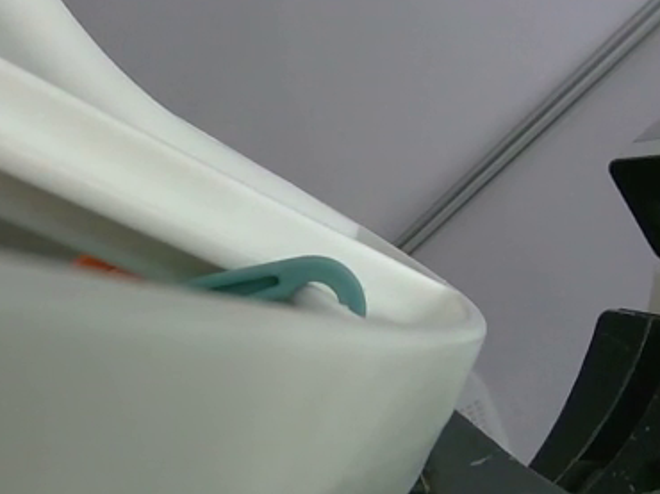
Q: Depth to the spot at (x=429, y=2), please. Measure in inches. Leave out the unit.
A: 33.6
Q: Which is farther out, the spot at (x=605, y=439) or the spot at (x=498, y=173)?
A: spot at (x=498, y=173)
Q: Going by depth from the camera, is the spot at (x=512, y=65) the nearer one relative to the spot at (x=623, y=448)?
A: No.
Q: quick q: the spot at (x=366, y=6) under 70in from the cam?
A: Yes.
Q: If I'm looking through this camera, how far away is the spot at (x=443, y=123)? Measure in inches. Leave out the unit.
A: 38.9
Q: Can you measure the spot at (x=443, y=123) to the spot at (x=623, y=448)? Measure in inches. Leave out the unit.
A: 33.7
